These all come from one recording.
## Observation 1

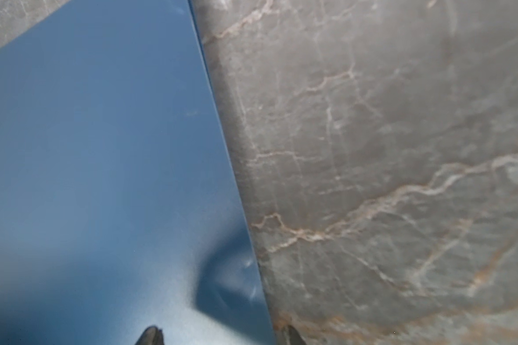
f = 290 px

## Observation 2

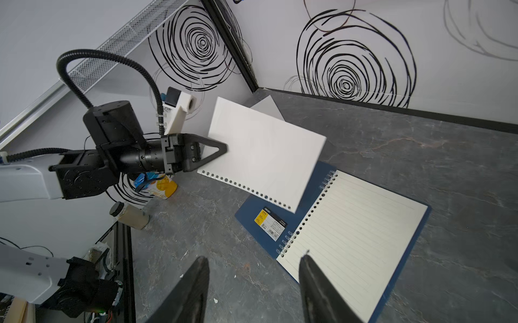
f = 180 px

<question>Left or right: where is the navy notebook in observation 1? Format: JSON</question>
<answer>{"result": "left"}</answer>
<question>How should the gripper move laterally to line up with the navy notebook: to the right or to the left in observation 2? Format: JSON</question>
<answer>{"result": "right"}</answer>
